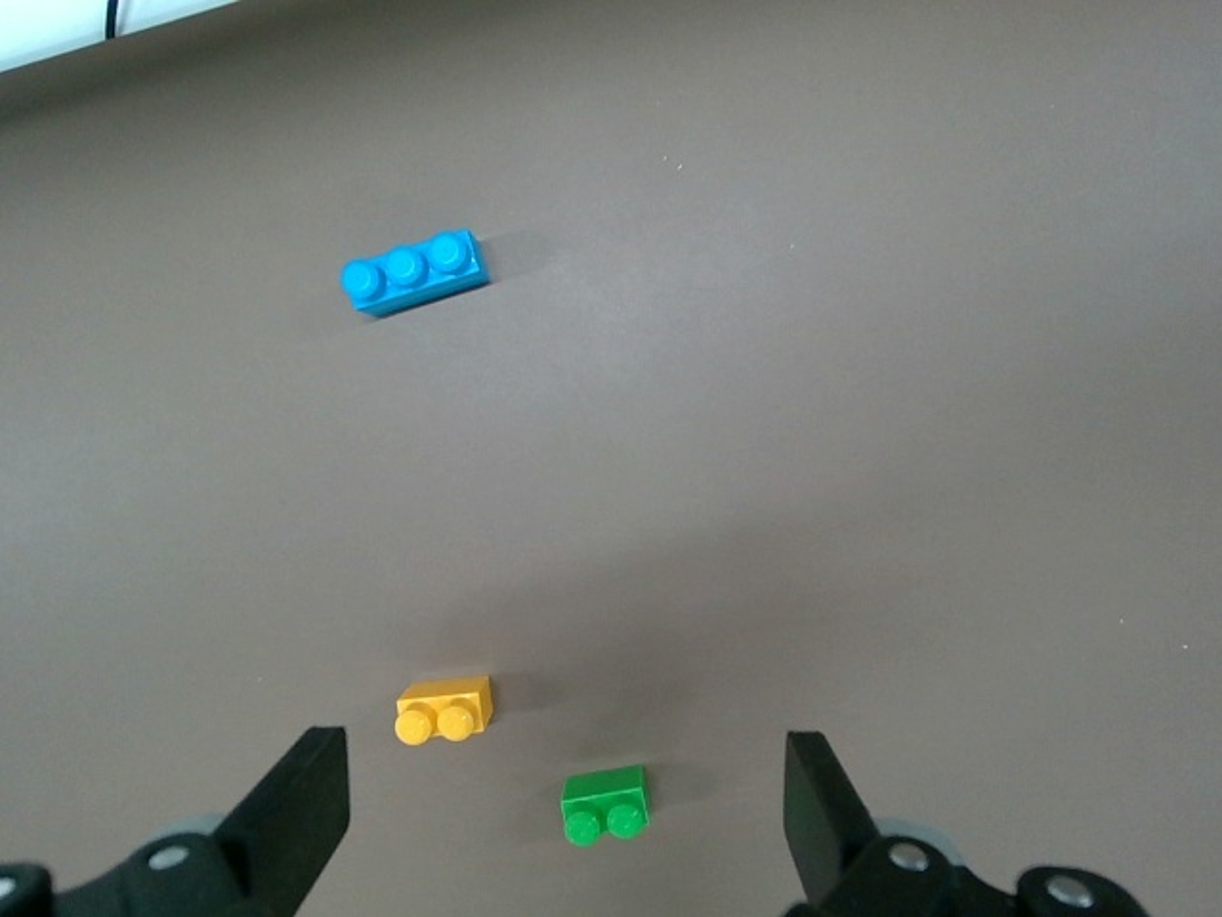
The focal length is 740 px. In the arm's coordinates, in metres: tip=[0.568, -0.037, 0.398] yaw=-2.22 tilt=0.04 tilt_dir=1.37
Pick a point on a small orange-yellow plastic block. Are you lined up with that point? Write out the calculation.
Small orange-yellow plastic block: pixel (451, 707)
Spot straight below the gripper: (624, 491)
Offset right in the image ~ -0.127 m
Offset up in the image ~ -0.148 m
Image right, in the arm's axes = (cos(yaw), sin(yaw)) = (cos(-2.22), sin(-2.22)) = (-0.605, -0.797)
Image up, in the arm's axes = (-sin(yaw), cos(yaw)) = (0.797, -0.605)
Move = offset right * image right + offset up * image up = -0.127 * (-0.605, -0.797) + (-0.148) * (0.797, -0.605) = (-0.041, 0.191) m
New position = tip + move = (0.568, -0.037) + (-0.041, 0.191) = (0.527, 0.154) m
Distance to move = sqrt((-0.041)**2 + 0.191**2) = 0.195 m
Lined up (within 0.02 m)? 0.195 >= 0.02, so no
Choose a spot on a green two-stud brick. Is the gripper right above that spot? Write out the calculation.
Green two-stud brick: pixel (604, 801)
Spot straight below the gripper: (624, 491)
Offset right in the image ~ -0.019 m
Offset up in the image ~ -0.225 m
Image right, in the arm's axes = (cos(yaw), sin(yaw)) = (cos(-2.22), sin(-2.22)) = (-0.605, -0.797)
Image up, in the arm's axes = (-sin(yaw), cos(yaw)) = (0.797, -0.605)
Move = offset right * image right + offset up * image up = -0.019 * (-0.605, -0.797) + (-0.225) * (0.797, -0.605) = (-0.168, 0.151) m
New position = tip + move = (0.568, -0.037) + (-0.168, 0.151) = (0.400, 0.114) m
Distance to move = sqrt((-0.168)**2 + 0.151**2) = 0.226 m
Lined up (within 0.02 m)? 0.226 >= 0.02, so no
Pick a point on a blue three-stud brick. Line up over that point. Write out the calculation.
Blue three-stud brick: pixel (413, 276)
Spot straight below the gripper: (624, 491)
Offset right in the image ~ -0.144 m
Offset up in the image ~ 0.160 m
Image right, in the arm's axes = (cos(yaw), sin(yaw)) = (cos(-2.22), sin(-2.22)) = (-0.605, -0.797)
Image up, in the arm's axes = (-sin(yaw), cos(yaw)) = (0.797, -0.605)
Move = offset right * image right + offset up * image up = -0.144 * (-0.605, -0.797) + 0.160 * (0.797, -0.605) = (0.215, 0.018) m
New position = tip + move = (0.568, -0.037) + (0.215, 0.018) = (0.783, -0.019) m
Distance to move = sqrt(0.215**2 + 0.018**2) = 0.216 m
Lined up already (within 0.02 m)? 0.216 >= 0.02, so no
